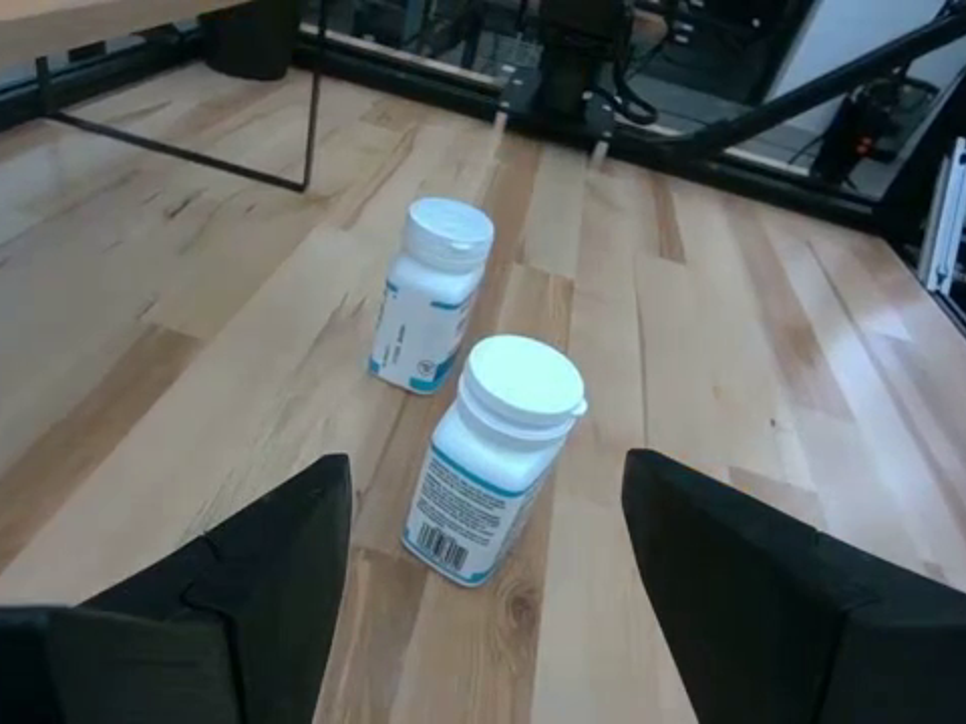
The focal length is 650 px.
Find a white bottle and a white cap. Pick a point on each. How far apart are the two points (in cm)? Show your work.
White bottle: pixel (508, 421), depth: about 20.1 cm
White cap: pixel (449, 228), depth: about 28.0 cm
Offset in the image plane: about 7.8 cm
Depth offset = 28.0 - 20.1 = 7.9 cm
Straight-line distance = sqrt(offset in the image plane^2 + depth offset^2) = sqrt(7.8^2 + 7.9^2) = 11.1 cm
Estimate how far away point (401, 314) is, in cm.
29.9
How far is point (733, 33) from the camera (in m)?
3.235
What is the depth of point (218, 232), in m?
0.400
